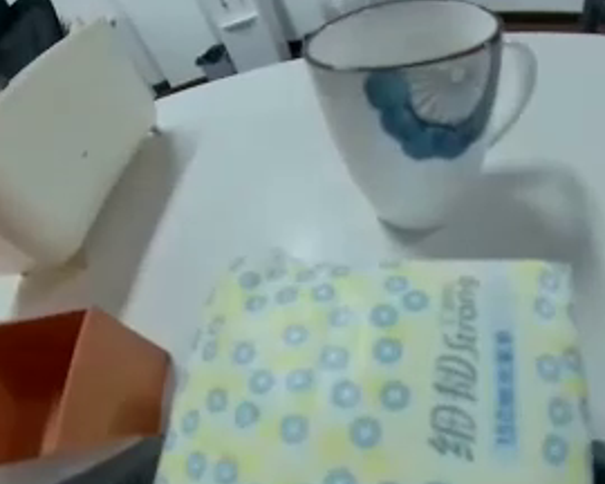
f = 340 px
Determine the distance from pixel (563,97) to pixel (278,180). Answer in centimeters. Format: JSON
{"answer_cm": 22.1}

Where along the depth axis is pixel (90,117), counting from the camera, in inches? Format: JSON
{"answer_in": 10.2}

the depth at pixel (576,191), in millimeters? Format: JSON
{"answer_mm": 149}

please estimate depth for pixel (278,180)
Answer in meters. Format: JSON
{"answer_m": 0.238}

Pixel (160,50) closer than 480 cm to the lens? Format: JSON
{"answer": true}

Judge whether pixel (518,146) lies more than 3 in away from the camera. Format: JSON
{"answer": true}

